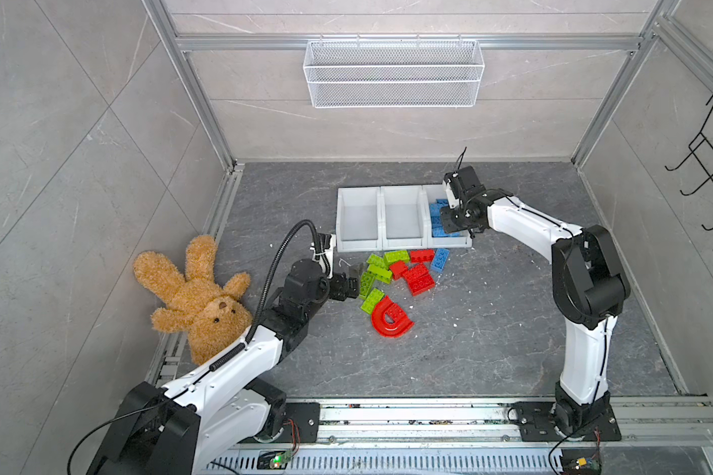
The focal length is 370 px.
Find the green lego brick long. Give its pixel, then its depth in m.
(382, 274), 0.943 m
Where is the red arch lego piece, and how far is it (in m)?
(389, 319), 0.888 m
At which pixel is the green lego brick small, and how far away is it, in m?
(368, 305), 0.903 m
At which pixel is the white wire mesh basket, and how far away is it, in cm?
(391, 83), 100.8 cm
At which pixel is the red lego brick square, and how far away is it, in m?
(398, 269), 0.952 m
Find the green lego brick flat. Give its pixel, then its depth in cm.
(373, 260), 98.9 cm
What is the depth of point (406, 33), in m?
0.93
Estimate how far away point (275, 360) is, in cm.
59.0
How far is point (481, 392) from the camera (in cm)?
79.2
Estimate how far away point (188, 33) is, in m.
0.93
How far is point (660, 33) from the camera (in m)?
0.87
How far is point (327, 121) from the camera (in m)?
1.16
